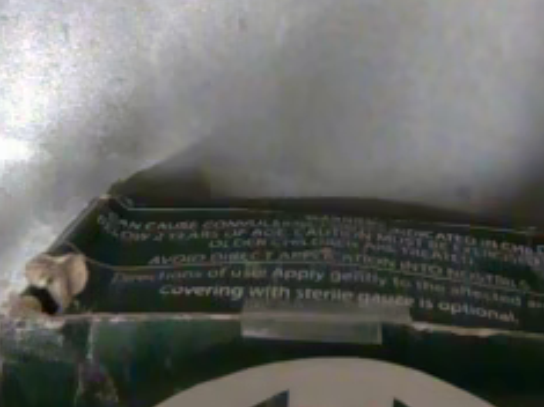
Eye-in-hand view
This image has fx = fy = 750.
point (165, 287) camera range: 74 millimetres.
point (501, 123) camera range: 87 millimetres.
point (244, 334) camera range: 69 millimetres.
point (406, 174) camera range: 91 millimetres.
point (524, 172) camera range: 89 millimetres.
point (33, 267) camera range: 77 millimetres.
